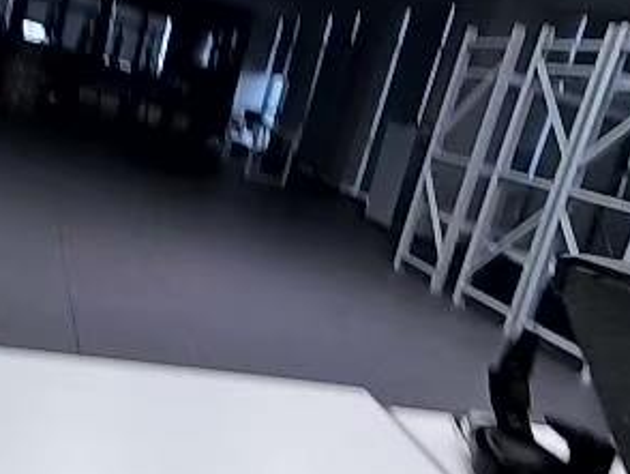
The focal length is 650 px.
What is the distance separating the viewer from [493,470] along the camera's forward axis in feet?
1.69

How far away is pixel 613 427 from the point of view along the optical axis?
0.295ft

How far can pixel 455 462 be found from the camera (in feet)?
1.80

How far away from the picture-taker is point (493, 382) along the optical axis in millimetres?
566

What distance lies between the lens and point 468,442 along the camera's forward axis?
1.867ft
